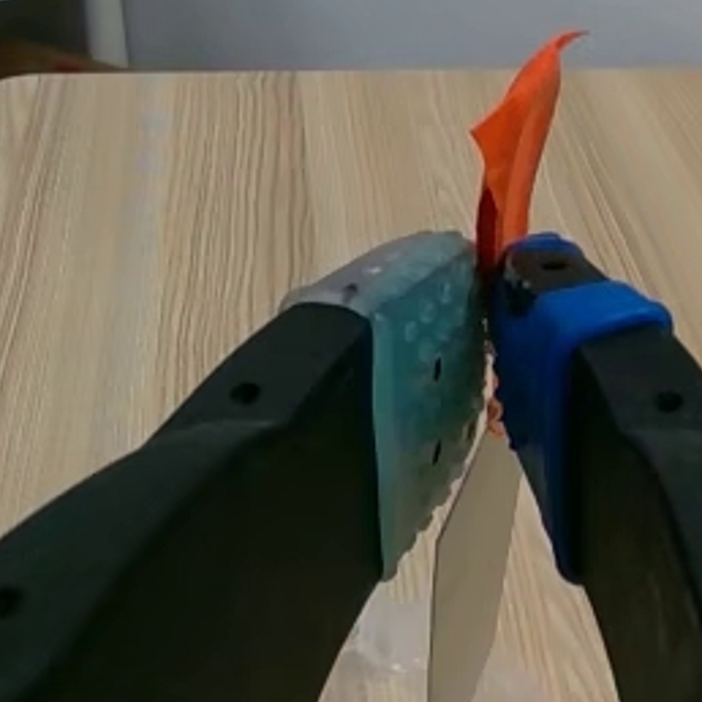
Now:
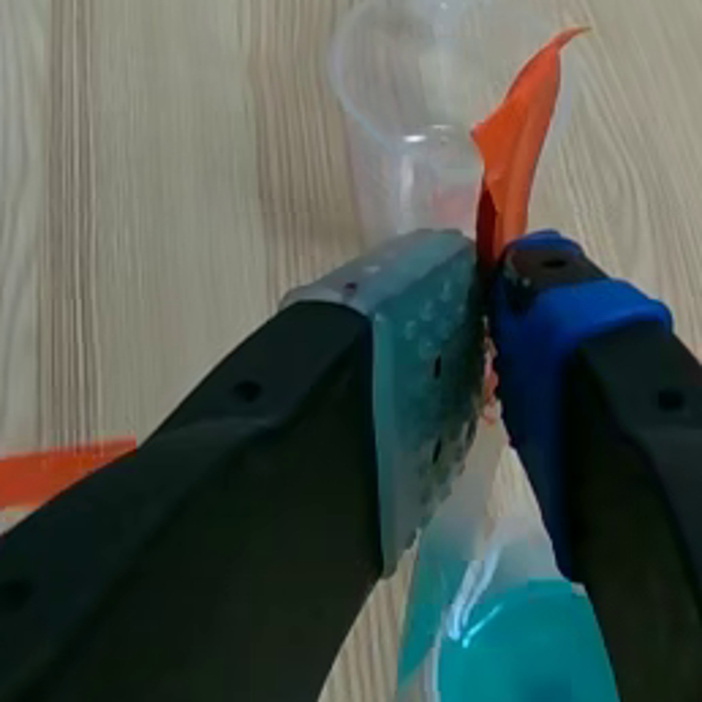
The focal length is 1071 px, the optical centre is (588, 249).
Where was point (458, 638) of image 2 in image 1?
out of view
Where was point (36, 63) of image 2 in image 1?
out of view
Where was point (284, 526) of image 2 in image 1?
on the gripper
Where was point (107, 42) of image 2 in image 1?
out of view
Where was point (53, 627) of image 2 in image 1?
on the gripper
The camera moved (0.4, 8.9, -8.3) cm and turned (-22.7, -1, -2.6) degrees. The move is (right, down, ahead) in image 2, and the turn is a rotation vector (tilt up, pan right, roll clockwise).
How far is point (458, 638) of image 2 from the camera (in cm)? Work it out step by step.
Match in image 1: out of view, so can't triangulate
Depth by eye ≈ 38.0 cm
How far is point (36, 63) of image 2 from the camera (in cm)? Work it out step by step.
Match in image 1: out of view, so can't triangulate
Depth by eye ≈ 48.2 cm
